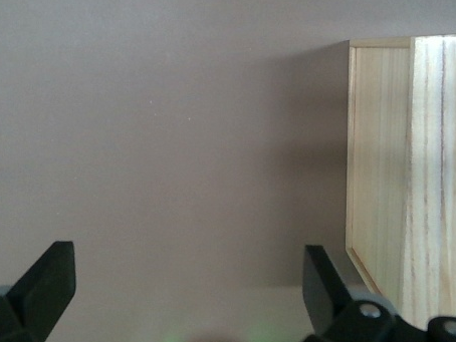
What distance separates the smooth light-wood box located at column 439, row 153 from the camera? about 39.7 centimeters
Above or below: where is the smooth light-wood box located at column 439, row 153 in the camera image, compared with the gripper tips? above
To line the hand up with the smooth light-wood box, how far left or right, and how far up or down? right: 24.1 centimeters / up: 0.7 centimeters
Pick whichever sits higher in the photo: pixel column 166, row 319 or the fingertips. the fingertips
